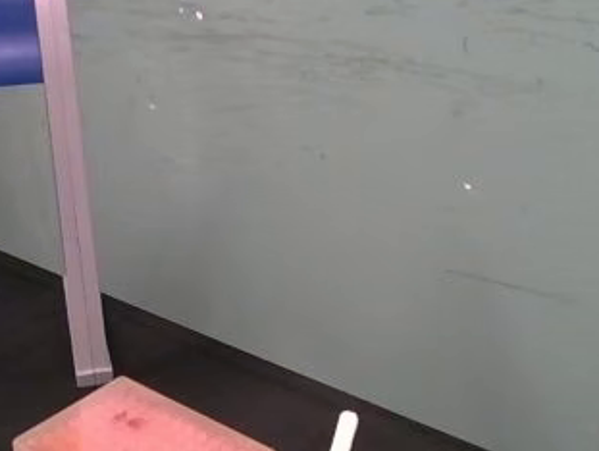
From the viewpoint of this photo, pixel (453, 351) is 79 centimetres away.
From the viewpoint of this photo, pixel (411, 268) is 79 centimetres away.
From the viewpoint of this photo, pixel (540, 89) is 67 centimetres away.
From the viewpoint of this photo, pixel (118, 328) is 59 centimetres away.
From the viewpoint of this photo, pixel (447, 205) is 75 centimetres away.
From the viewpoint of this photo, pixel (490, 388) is 78 centimetres away.
